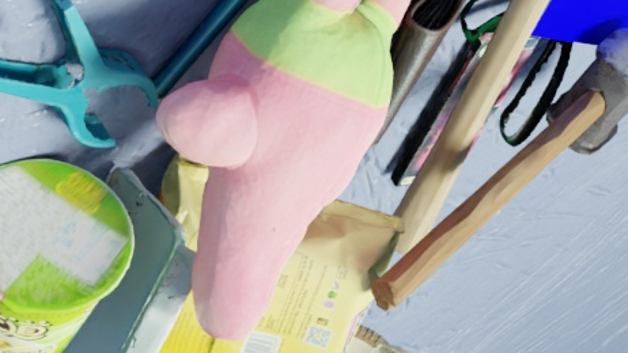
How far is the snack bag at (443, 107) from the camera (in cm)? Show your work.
Endpoints: (501, 17), (394, 185)
Physical size: about 15.6 cm
Apparent size = sqrt((501 - 394)^2 + (185 - 17)^2) = 199 px
Focal length: about 1250 px
Depth = focal length * physical size / apparent size = 1250 * 15.6 / 199 = 98.0 cm
